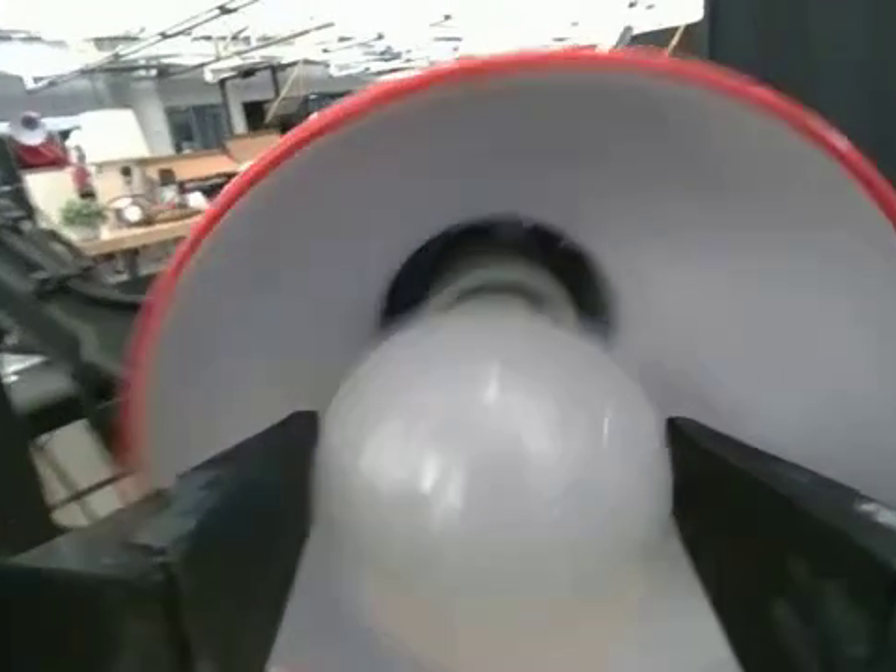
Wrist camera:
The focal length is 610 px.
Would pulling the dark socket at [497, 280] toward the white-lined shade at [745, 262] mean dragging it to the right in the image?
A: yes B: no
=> A
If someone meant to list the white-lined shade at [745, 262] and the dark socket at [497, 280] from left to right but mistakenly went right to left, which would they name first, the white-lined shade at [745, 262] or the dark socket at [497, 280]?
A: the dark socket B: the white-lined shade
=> B
